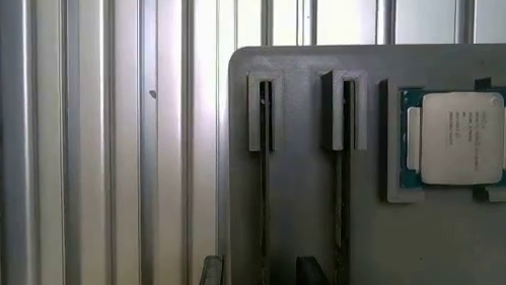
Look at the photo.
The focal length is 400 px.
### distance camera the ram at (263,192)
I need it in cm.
20 centimeters

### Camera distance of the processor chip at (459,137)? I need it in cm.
18 centimeters

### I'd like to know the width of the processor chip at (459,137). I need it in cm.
4 centimeters

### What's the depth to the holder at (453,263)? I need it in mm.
197 millimeters

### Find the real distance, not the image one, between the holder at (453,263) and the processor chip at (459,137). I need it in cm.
6 centimeters

